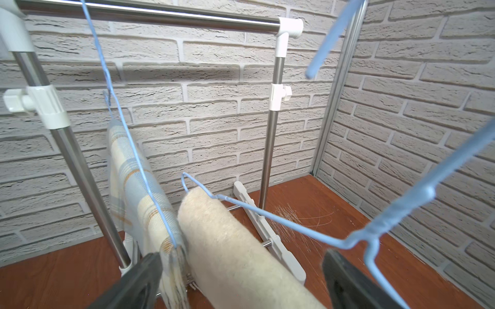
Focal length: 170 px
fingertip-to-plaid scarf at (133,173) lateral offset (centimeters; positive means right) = -17.7
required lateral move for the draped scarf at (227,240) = left
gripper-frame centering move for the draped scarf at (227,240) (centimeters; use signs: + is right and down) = (-1.8, 7.6)
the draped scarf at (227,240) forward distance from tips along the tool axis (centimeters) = 7.3
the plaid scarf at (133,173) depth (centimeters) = 28.2
